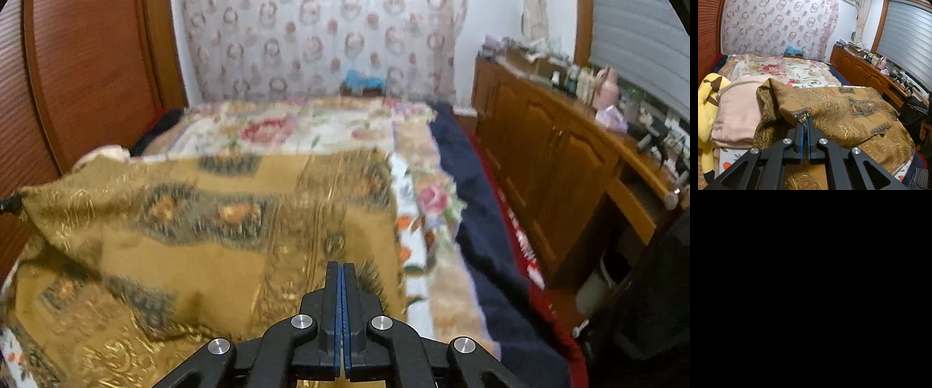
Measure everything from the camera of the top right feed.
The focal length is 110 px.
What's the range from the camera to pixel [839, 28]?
197.4 centimeters
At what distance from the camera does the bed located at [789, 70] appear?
111.7 centimeters
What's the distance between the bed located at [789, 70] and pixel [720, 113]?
99.6 centimeters
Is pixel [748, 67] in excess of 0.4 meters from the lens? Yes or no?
yes
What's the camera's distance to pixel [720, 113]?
17.6 centimeters
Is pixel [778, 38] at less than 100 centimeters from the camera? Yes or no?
no
